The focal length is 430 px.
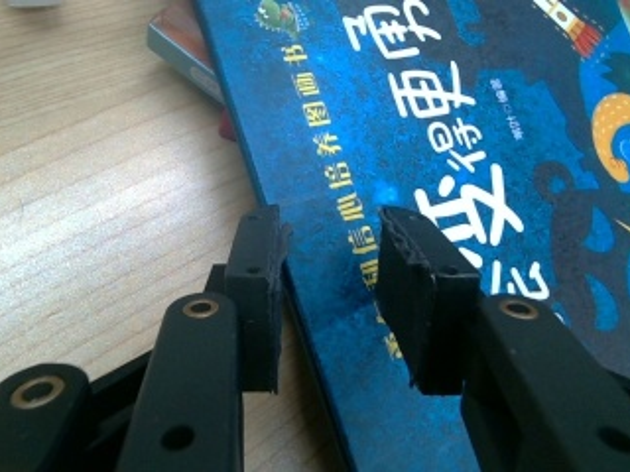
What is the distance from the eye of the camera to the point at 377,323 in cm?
10.4

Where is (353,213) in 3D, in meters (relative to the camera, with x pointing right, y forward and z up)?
(0.010, 0.110, 0.006)

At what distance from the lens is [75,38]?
0.131m

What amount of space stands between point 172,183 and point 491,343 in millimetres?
100

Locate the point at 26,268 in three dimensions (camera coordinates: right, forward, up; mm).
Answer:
(-77, 110, -9)

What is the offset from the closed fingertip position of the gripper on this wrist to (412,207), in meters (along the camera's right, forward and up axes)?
(0.023, 0.005, 0.010)

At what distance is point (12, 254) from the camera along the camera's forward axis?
0.109 metres

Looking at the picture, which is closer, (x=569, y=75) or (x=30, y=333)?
(x=30, y=333)

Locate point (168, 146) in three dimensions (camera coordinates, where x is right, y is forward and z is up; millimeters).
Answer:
(-46, 132, 28)

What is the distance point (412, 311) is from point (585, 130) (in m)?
0.116

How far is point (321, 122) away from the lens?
11.5cm

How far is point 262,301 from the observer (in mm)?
70

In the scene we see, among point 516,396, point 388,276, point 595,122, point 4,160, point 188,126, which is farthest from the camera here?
point 595,122

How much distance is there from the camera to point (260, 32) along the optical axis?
118mm

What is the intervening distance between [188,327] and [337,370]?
0.150 feet

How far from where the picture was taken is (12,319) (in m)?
0.106

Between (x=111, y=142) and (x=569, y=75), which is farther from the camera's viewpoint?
(x=569, y=75)

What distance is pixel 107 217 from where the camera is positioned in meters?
0.120

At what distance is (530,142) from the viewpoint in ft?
0.462

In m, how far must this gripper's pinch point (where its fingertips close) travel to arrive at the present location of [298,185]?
0.017

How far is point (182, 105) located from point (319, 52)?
0.048 meters

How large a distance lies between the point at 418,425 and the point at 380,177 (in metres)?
0.062

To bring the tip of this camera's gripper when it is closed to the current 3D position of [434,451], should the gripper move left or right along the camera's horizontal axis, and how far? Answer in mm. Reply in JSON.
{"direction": "right", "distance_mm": 24}

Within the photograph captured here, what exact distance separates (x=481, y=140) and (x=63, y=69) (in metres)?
0.130

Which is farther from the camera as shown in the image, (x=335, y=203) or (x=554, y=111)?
(x=554, y=111)

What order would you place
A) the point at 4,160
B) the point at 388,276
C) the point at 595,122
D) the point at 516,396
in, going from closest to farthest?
1. the point at 516,396
2. the point at 388,276
3. the point at 4,160
4. the point at 595,122

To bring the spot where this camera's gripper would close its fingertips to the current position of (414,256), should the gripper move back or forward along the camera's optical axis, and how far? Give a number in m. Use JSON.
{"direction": "back", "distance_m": 0.031}
